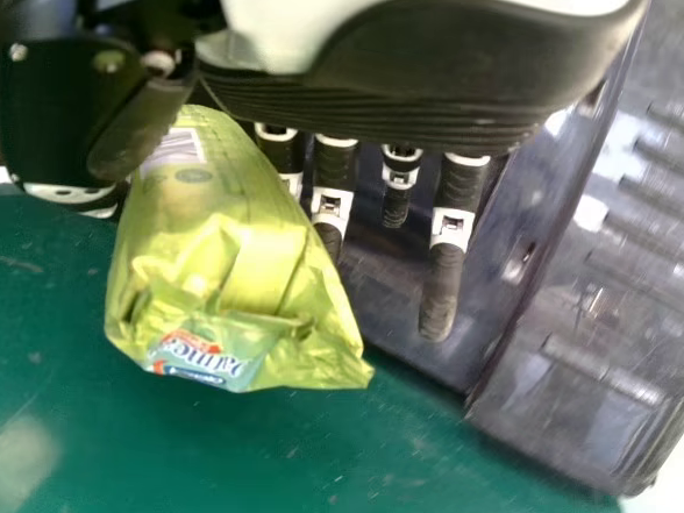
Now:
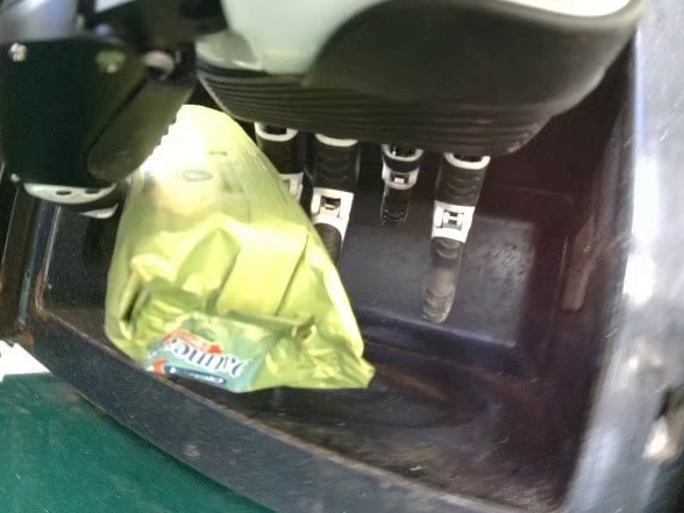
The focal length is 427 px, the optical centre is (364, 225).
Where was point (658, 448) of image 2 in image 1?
[512, 275]
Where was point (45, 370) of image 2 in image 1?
hidden
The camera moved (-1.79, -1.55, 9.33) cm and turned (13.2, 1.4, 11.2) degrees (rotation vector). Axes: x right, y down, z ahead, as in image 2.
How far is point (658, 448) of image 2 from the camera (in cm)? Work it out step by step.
Match in image 1: (512, 275)
Lens distortion: too large to triangulate
Depth ≈ 10.5 cm
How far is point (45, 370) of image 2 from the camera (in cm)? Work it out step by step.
Match in image 1: hidden, so can't triangulate
Depth ≈ 22.2 cm
